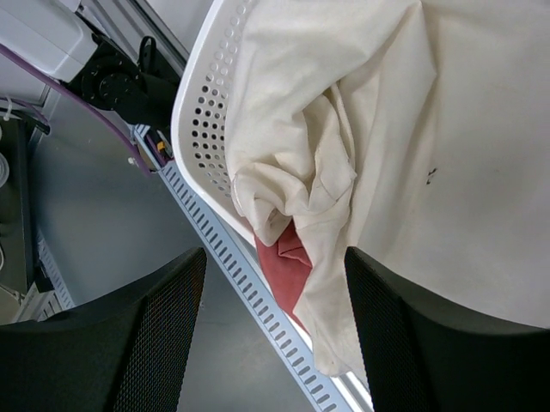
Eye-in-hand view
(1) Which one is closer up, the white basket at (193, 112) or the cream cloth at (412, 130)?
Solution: cream cloth
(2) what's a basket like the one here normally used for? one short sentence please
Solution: it's normally used for holding or carrying laundry and other household things.
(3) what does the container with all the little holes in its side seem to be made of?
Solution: white plastic
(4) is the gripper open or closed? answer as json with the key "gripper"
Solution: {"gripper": "open"}
